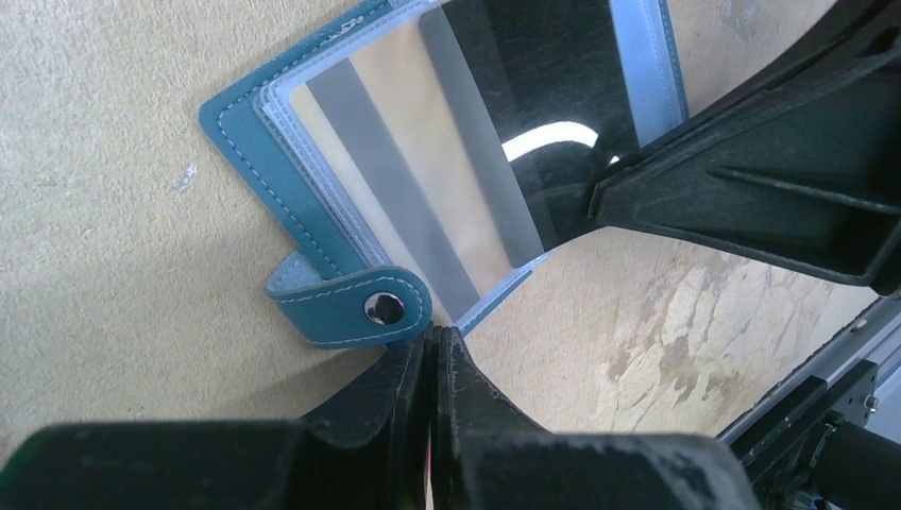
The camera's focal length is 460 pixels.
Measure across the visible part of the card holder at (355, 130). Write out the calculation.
True size ≈ 8.1 cm
Edge pixels: (279, 218), (528, 123)
Size in the image = √((528 - 279)² + (218 - 123)²) = 267 px
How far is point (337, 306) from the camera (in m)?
0.115
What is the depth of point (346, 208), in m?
0.121
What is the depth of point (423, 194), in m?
0.133
